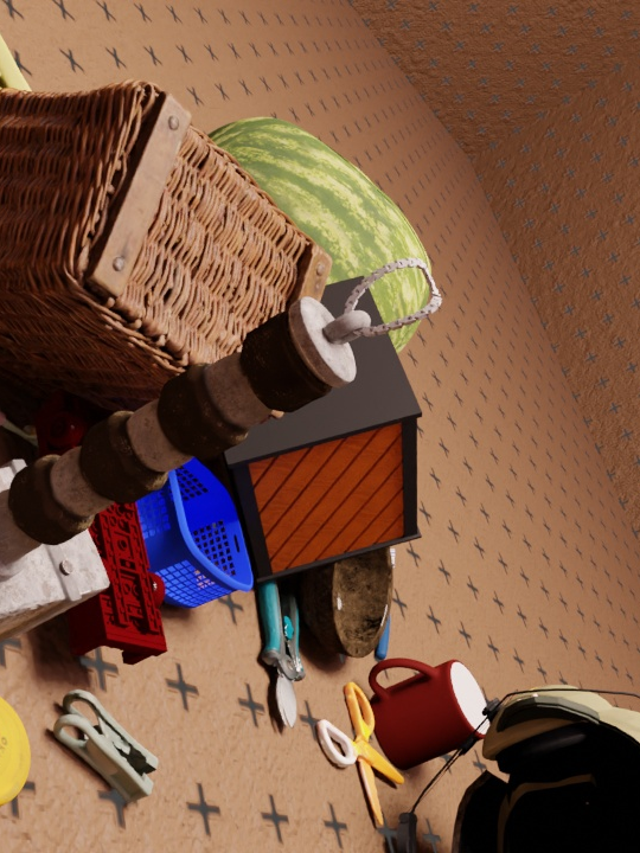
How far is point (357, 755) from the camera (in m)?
0.90
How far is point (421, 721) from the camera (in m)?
0.93
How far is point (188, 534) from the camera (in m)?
0.73
